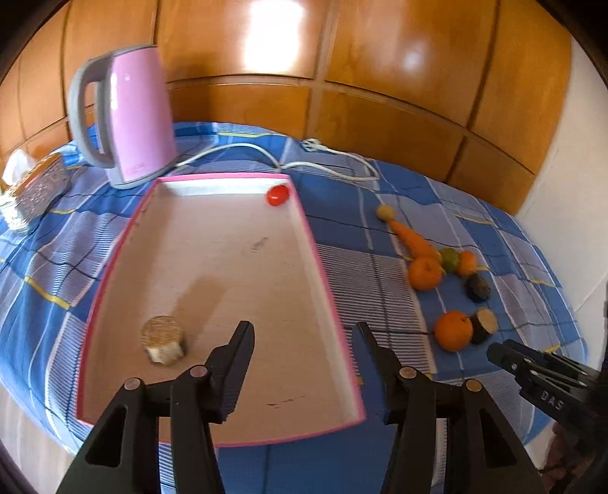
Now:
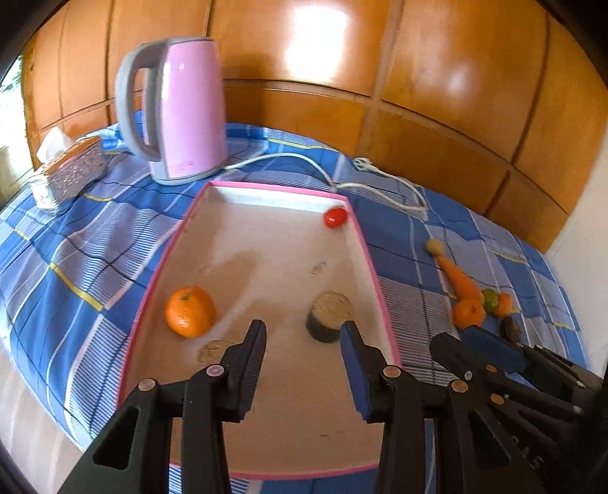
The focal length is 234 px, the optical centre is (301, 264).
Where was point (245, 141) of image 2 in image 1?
[196, 138]
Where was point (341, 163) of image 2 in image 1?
[288, 146]
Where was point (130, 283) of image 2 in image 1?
[92, 281]
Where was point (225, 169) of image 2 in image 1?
[176, 166]
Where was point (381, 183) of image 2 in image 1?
[329, 160]
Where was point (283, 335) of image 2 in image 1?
[226, 308]
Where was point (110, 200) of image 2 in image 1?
[74, 211]
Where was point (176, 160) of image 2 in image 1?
[129, 164]
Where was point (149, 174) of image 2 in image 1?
[108, 181]
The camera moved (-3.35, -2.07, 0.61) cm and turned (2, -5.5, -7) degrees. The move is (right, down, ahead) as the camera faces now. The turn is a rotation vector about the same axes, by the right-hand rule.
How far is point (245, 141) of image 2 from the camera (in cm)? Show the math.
Match in image 1: (196, 138)
Lens distortion: too large to triangulate
Depth ≈ 45.0 cm
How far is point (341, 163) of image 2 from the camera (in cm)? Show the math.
Match in image 1: (288, 146)
Lens distortion: too large to triangulate
Depth ≈ 41.8 cm
